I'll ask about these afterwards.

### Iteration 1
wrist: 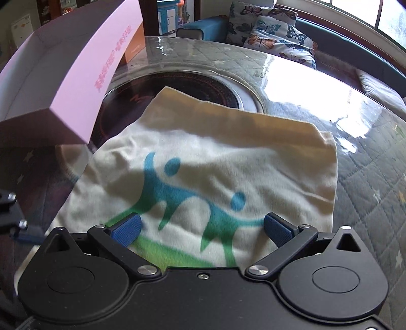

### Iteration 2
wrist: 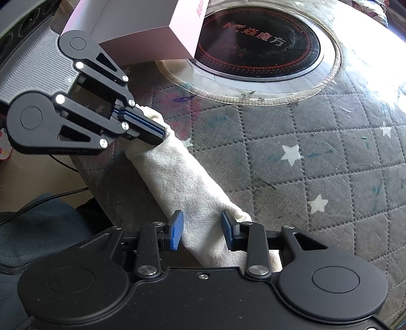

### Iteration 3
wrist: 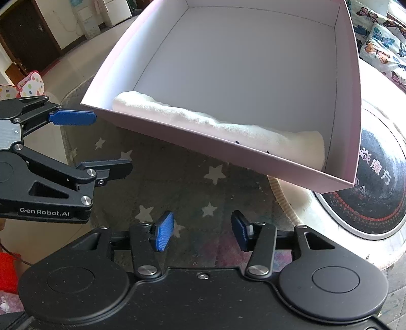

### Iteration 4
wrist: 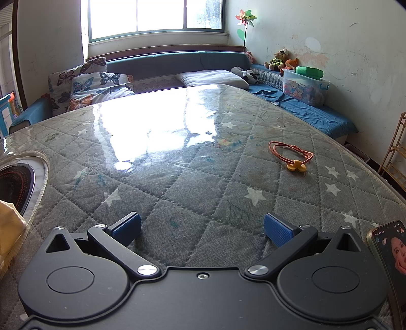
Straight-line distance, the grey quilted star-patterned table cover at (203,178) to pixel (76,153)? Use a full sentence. The vector from the grey quilted star-patterned table cover at (203,178) to pixel (76,153) has a length of 7.9 inches.
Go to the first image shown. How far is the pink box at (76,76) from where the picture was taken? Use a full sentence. The distance between the lens and the pink box at (76,76) is 6.2 inches.
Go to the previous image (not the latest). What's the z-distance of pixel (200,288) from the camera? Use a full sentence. From the lens, pixel (200,288) is about 1.9 inches away.
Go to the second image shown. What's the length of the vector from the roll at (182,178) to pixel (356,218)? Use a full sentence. A string stretched from the roll at (182,178) to pixel (356,218) would measure 7.0 inches.
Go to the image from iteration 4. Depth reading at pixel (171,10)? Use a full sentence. The range from the camera to pixel (171,10) is 85.3 inches.
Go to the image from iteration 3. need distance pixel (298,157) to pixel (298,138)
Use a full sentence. Pixel (298,157) and pixel (298,138) are 0.8 inches apart.
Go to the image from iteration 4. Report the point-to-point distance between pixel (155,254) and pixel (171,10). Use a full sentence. The Euclidean distance from pixel (155,254) to pixel (171,10) measures 127.2 inches.
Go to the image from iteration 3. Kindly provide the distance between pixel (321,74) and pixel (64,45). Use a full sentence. Between pixel (321,74) and pixel (64,45), the distance is 151.9 inches.
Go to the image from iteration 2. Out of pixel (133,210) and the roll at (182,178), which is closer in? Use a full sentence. When pixel (133,210) and the roll at (182,178) are compared by distance to the camera, the closer is the roll at (182,178).
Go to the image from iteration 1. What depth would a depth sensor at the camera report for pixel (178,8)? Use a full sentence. The depth of pixel (178,8) is 95.4 inches.
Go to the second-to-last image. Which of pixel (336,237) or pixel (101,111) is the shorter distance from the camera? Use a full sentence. Of pixel (336,237) and pixel (101,111), the shallower in depth is pixel (336,237).
